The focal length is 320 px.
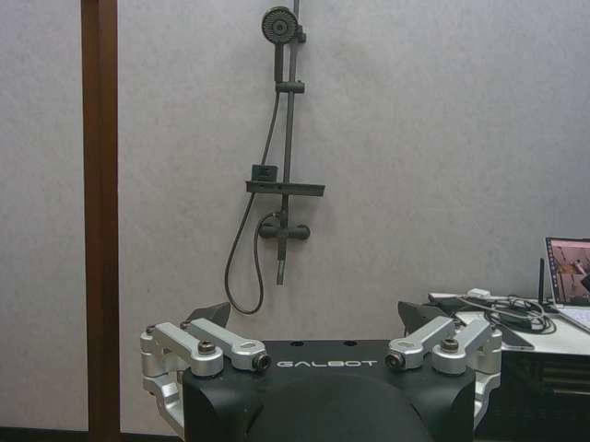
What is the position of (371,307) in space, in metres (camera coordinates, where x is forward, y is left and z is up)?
(1.308, -0.348, -0.345)

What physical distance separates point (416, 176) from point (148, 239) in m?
1.09

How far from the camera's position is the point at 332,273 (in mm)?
1299

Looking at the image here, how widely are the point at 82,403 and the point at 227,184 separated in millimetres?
1059

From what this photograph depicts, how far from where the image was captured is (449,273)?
4.247ft

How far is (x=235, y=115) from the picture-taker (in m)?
1.25

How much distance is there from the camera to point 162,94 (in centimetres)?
124.8

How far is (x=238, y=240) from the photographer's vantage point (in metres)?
1.28

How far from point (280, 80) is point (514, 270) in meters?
1.19

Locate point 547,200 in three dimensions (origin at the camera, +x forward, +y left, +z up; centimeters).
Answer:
(127.2, -104.0, 8.8)

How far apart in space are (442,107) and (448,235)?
1.649ft

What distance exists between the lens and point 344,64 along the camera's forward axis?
1236 mm

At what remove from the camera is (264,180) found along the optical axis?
3.846 ft

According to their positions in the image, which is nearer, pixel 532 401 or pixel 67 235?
pixel 532 401

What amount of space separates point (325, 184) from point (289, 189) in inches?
7.35

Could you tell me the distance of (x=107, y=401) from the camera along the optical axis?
0.60 metres

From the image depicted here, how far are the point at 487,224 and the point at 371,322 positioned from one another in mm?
607

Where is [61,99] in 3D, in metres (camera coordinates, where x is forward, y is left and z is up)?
(1.232, 0.868, 0.473)

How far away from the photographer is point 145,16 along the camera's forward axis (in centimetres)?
122.4

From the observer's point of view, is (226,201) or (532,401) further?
(226,201)
